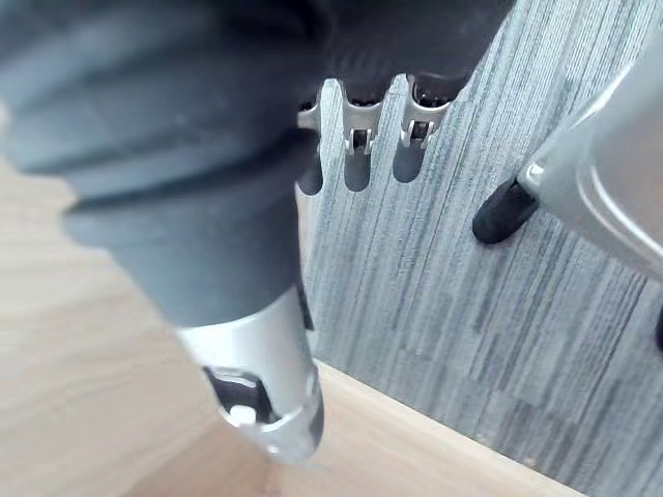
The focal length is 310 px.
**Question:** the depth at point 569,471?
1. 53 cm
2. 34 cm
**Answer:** 1. 53 cm

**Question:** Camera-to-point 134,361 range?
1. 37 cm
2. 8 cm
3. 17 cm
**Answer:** 1. 37 cm

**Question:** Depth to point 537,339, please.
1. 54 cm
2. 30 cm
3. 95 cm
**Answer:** 1. 54 cm

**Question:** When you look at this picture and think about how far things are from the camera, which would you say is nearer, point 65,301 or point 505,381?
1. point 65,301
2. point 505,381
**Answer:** 1. point 65,301

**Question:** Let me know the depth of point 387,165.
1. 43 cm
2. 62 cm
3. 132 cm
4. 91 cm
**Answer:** 2. 62 cm

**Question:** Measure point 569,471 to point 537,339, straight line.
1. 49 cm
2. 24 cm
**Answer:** 2. 24 cm

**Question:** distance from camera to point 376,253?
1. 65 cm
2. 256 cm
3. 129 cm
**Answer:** 1. 65 cm

